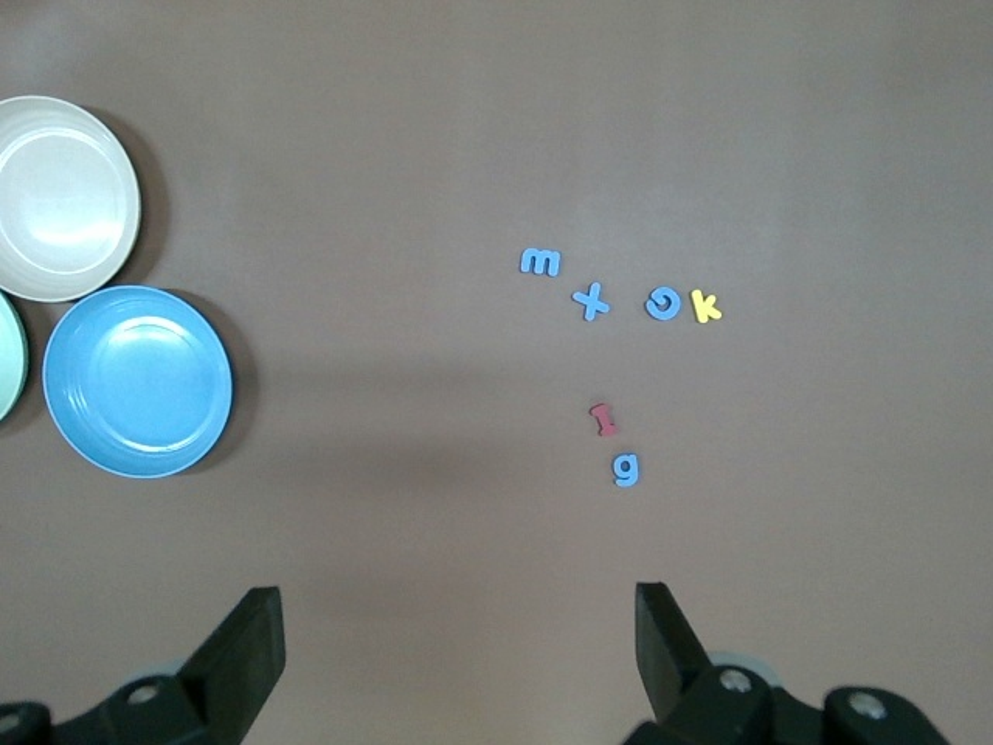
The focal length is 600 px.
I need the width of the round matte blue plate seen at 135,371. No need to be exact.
approximately 20 cm
